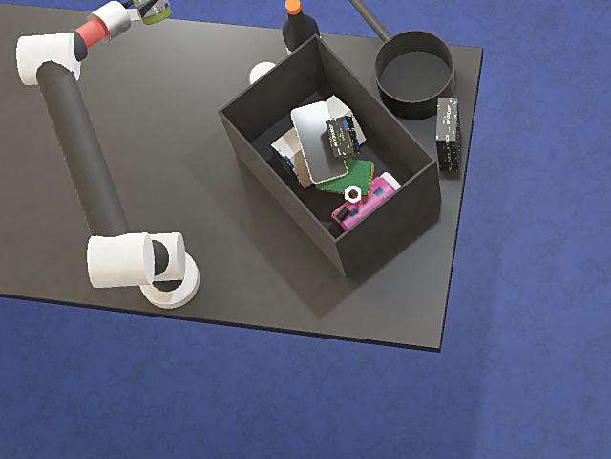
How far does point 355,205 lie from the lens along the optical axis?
10.865ft

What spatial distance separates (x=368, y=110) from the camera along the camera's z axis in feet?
11.015

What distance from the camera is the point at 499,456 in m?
4.117

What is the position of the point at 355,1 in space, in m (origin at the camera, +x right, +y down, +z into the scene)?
(0.107, -0.487, 3.444)

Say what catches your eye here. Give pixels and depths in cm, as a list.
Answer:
- pot (410,69): 349.4 cm
- box (448,135): 325.5 cm

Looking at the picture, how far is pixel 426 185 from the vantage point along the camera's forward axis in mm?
3246

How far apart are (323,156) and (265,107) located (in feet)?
0.653

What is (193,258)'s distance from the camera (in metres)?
3.410

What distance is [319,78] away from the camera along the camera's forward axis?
347.0 cm

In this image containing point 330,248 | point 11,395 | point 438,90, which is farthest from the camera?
point 11,395

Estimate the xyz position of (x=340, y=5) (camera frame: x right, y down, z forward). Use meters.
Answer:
(0.100, -0.643, 4.626)

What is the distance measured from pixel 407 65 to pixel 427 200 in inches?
13.66

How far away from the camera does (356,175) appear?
3.288 metres

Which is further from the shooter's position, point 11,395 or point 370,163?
point 11,395

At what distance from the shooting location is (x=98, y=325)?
4379 millimetres

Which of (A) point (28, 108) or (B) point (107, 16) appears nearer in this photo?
(B) point (107, 16)

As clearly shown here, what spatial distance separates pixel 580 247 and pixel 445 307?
1083 millimetres

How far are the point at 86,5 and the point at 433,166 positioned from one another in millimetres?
1858
